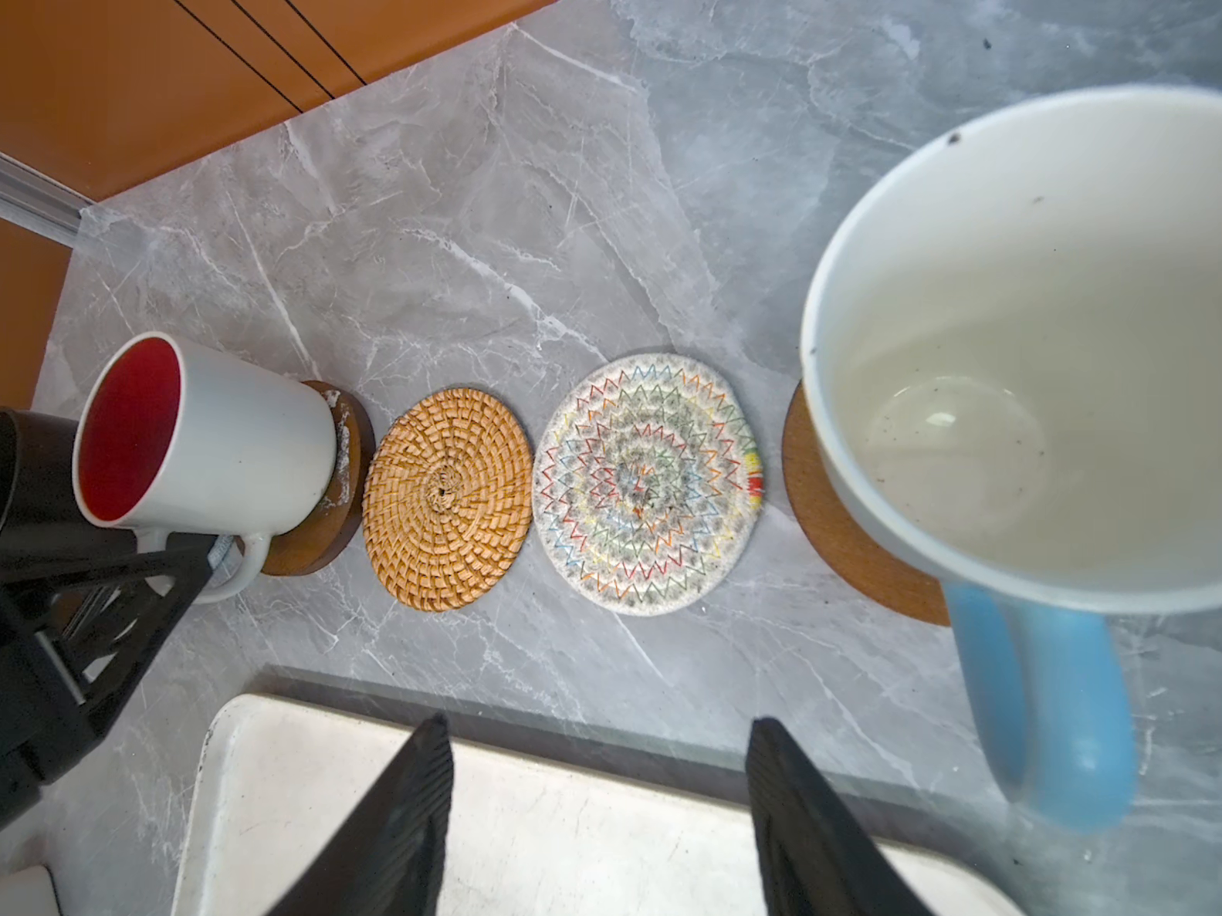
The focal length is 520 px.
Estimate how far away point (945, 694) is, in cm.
17.4
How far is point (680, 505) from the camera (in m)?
0.216
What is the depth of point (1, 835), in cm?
36.9
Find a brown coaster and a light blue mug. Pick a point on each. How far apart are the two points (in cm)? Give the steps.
Brown coaster: at (448, 496), depth ~ 26.6 cm
Light blue mug: at (1085, 329), depth ~ 12.6 cm
Offset across the image ~ 20.4 cm
Depth offset = 26.6 - 12.6 = 14.0 cm
Straight-line distance = sqrt(offset across the image**2 + depth offset**2) = sqrt(20.4**2 + 14.0**2) = 24.7 cm
